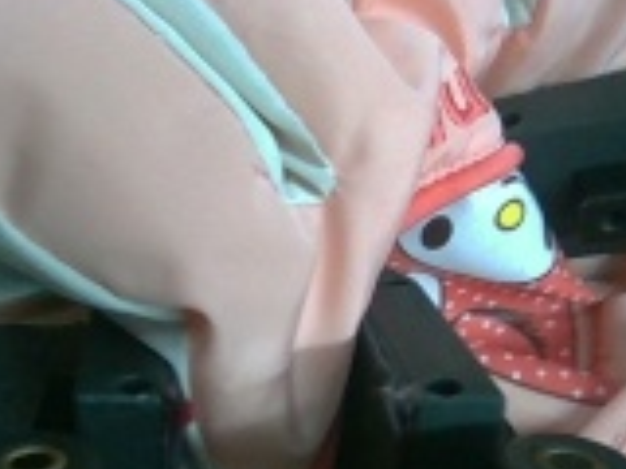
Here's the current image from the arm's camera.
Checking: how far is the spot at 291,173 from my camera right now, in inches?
3.0
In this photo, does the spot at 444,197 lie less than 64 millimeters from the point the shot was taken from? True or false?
False
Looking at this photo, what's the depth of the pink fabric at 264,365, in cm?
7.8
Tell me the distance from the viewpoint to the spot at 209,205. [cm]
7.0
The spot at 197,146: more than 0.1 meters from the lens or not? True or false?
False
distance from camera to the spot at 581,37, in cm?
12.0
